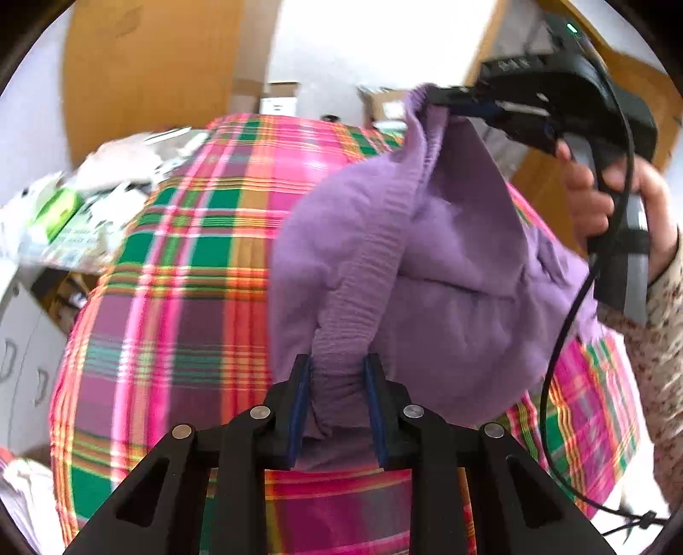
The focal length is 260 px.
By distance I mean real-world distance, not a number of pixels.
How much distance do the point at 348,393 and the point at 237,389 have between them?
0.067m

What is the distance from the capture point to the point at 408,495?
117mm

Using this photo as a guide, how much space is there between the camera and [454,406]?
15.3cm

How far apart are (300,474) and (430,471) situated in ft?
0.306

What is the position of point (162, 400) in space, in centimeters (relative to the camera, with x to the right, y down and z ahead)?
(-10.3, 6.2, 11.9)

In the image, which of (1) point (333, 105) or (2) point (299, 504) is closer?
(2) point (299, 504)

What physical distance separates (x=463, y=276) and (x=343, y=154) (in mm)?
290

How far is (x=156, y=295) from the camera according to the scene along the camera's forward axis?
6.22 inches

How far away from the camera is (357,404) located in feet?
0.389

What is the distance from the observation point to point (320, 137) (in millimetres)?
402

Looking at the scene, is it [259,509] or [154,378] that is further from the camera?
[154,378]

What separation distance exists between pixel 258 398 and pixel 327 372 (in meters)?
0.051

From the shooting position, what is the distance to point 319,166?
1.056 feet

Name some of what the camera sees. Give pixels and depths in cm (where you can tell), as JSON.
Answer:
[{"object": "black cable", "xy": [568, 325]}, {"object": "floral sleeve", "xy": [658, 325]}, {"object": "purple garment", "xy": [448, 265], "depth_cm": 17.9}]

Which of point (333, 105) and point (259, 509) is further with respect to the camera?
point (333, 105)

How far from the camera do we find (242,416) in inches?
2.90

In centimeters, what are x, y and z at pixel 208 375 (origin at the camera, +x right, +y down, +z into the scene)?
(-7.8, 4.9, 13.7)

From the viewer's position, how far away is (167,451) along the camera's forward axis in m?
0.054
